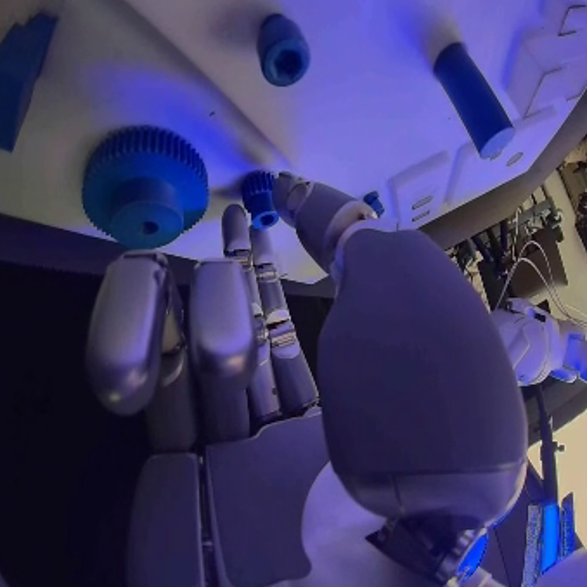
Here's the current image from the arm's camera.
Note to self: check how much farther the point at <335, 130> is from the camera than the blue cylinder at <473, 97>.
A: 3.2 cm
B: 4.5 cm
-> B
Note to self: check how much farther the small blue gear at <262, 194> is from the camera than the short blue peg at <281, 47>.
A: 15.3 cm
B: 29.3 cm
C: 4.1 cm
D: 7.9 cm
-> D
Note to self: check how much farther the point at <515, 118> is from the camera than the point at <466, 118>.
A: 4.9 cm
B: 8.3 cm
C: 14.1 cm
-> A
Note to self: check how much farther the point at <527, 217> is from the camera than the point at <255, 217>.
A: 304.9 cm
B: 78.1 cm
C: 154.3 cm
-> B
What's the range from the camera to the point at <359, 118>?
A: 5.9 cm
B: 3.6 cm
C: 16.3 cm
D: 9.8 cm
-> D
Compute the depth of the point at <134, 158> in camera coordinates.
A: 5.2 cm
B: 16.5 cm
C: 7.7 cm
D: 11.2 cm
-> C
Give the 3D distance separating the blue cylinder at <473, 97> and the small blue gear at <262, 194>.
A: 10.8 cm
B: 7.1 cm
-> A
